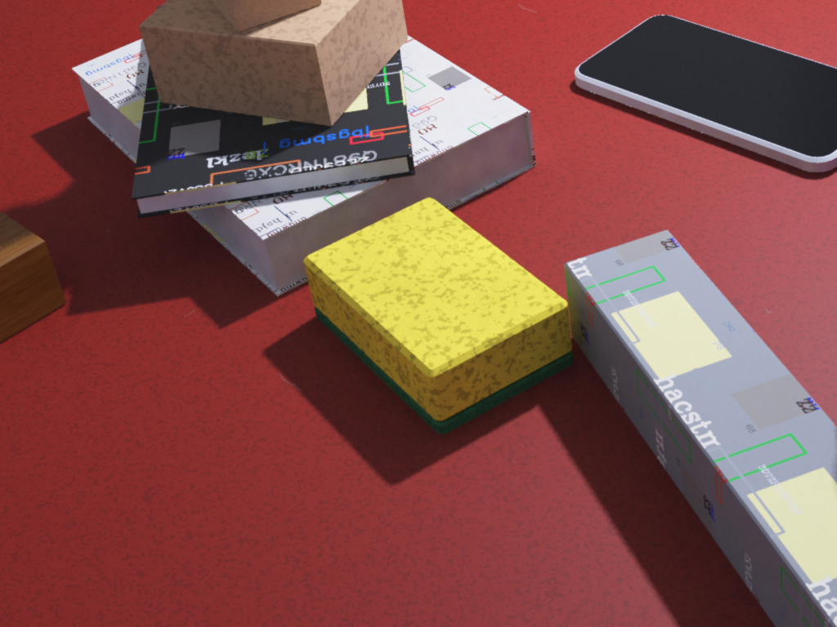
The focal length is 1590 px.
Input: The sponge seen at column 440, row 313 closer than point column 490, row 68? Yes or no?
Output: yes
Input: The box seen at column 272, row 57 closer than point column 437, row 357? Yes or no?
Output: no
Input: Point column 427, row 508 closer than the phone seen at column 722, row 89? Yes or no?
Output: yes
